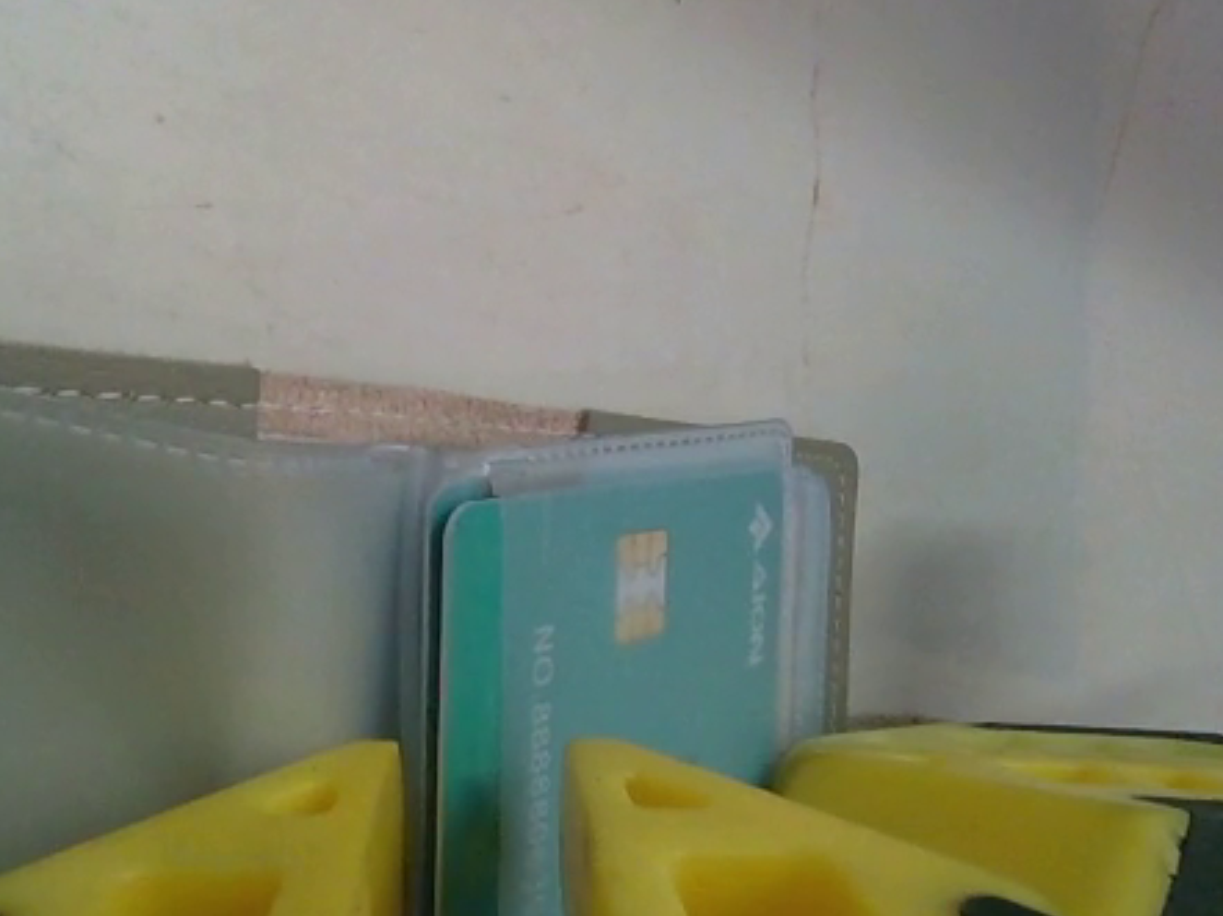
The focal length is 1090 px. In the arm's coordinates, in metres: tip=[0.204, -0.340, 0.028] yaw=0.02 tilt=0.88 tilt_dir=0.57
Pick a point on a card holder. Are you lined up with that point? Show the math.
Card holder: at (45, 640)
Going straight down, the gripper lands at: (468, 789)
Offset right in the image ≈ -0.033 m
Offset up in the image ≈ 0.018 m
Image right, in the arm's axes = (cos(yaw), sin(yaw)) = (cos(0.02), sin(0.02)) = (1.000, 0.020)
Image up, in the arm's axes = (-sin(yaw), cos(yaw)) = (-0.020, 1.000)
Move = offset right · image right + offset up · image up = -0.033 · (1.000, 0.020) + 0.018 · (-0.020, 1.000) = (-0.033, 0.017) m
Goal = tip + move = (0.204, -0.340) + (-0.033, 0.017) = (0.171, -0.323) m
Length of the move = √((-0.033)² + 0.017²) = 0.037 m
Lined up (within 0.02 m)? 0.037 ≥ 0.02, so no
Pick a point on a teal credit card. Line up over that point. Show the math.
Teal credit card: at (640, 671)
Going straight down, the gripper lands at: (468, 789)
Offset right in the image ≈ 0.026 m
Offset up in the image ≈ 0.004 m
Image right, in the arm's axes = (cos(yaw), sin(yaw)) = (cos(0.02), sin(0.02)) = (1.000, 0.020)
Image up, in the arm's axes = (-sin(yaw), cos(yaw)) = (-0.020, 1.000)
Move = offset right · image right + offset up · image up = 0.026 · (1.000, 0.020) + 0.004 · (-0.020, 1.000) = (0.026, 0.005) m
Goal = tip + move = (0.204, -0.340) + (0.026, 0.005) = (0.230, -0.335) m
Length of the move = √(0.026² + 0.005²) = 0.026 m
Lined up before moving (within 0.02 m)? 0.026 ≥ 0.02, so no
